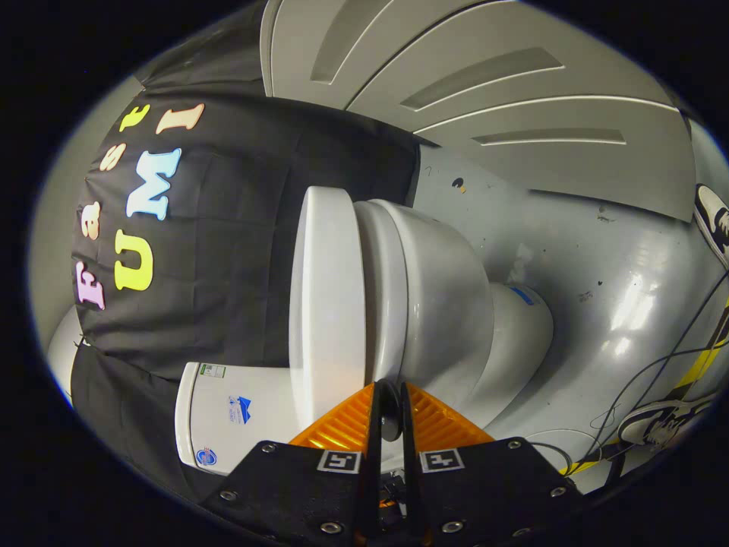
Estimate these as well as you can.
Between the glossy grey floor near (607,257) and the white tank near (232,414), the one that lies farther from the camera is the white tank.
